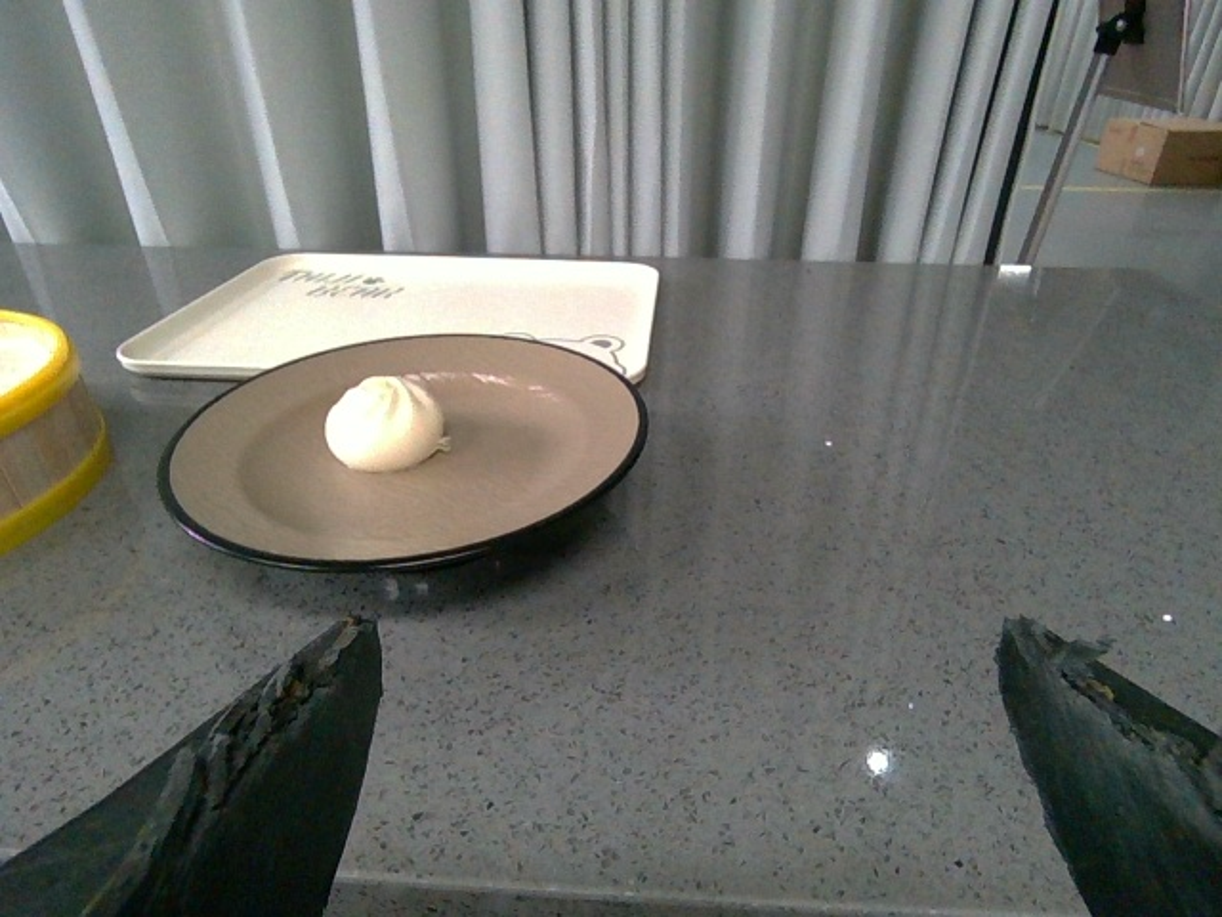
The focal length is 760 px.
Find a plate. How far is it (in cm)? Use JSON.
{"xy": [545, 425], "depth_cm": 41.2}
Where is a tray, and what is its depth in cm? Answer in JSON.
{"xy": [294, 306], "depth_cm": 64.9}
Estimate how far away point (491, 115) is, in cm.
72.9
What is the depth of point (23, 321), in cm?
43.9
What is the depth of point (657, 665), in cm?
29.8
